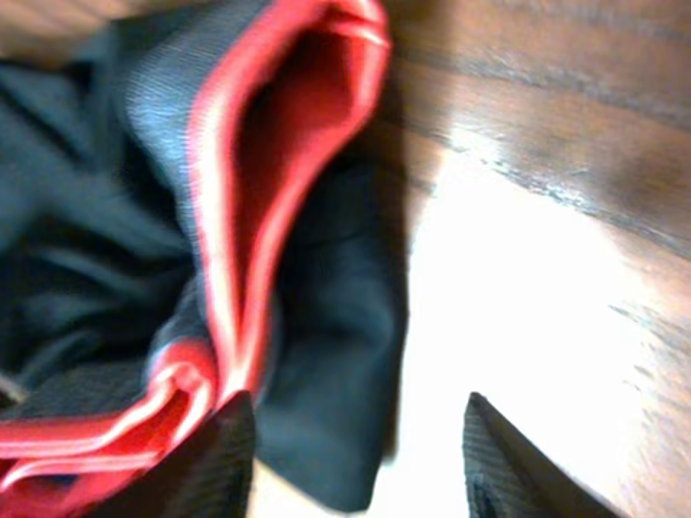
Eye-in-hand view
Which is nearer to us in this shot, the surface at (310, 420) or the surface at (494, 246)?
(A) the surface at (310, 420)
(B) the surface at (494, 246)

(B)

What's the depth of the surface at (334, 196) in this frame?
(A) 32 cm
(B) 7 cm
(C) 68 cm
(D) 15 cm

(D)

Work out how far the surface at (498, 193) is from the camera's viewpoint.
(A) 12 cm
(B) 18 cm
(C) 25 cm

(A)

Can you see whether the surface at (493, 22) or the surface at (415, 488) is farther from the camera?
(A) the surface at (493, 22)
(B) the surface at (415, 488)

(B)

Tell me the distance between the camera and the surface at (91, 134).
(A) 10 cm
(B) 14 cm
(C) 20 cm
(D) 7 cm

(C)

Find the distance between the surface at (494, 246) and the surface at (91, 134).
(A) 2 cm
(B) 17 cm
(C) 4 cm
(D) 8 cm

(B)

